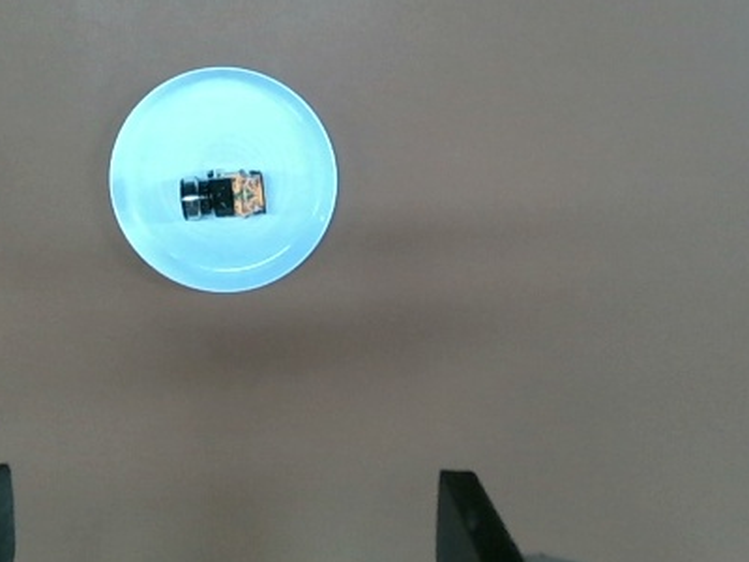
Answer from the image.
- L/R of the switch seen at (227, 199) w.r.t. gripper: left
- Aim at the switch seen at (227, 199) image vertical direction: up
